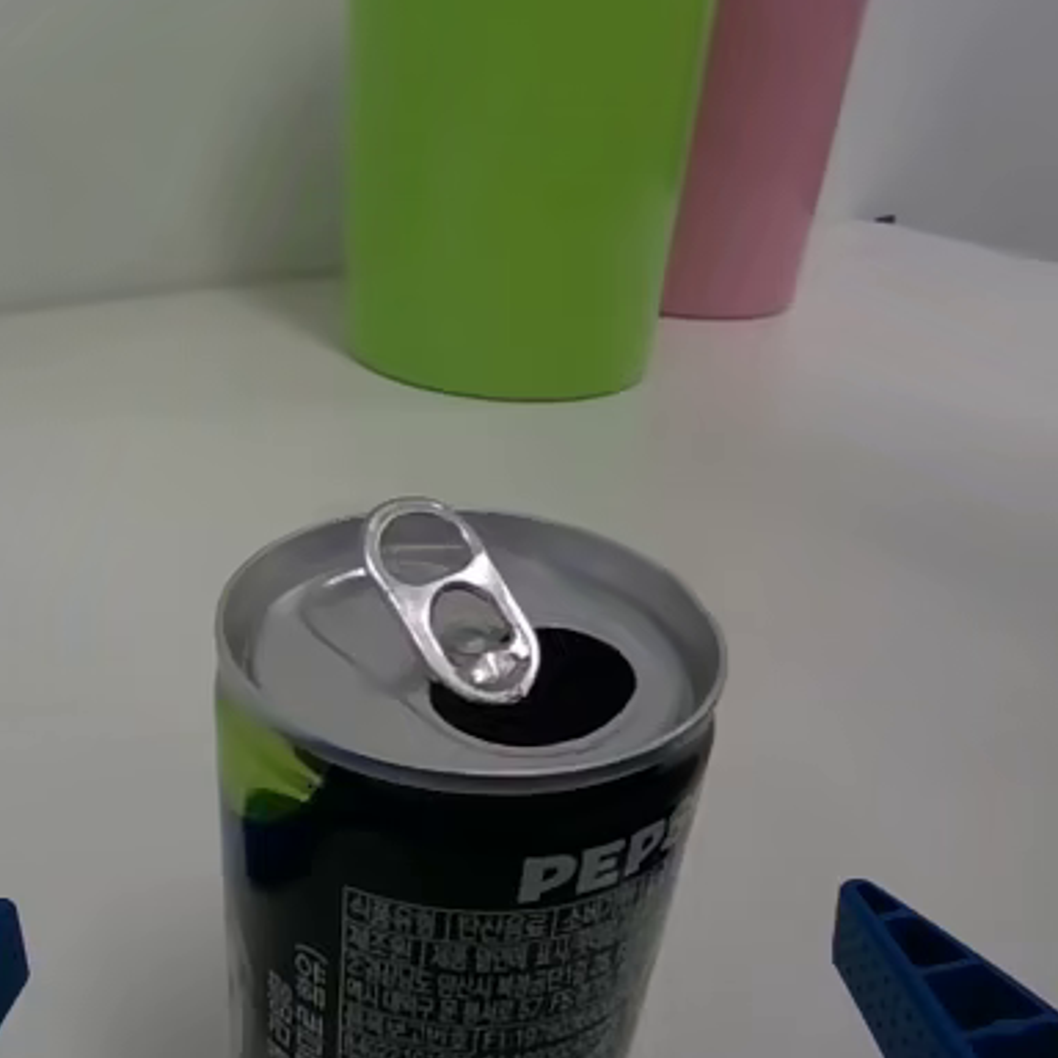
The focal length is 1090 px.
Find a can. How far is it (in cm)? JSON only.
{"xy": [469, 943], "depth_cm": 10.1}
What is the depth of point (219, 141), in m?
0.571
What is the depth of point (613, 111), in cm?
43.0
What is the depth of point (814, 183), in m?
0.610
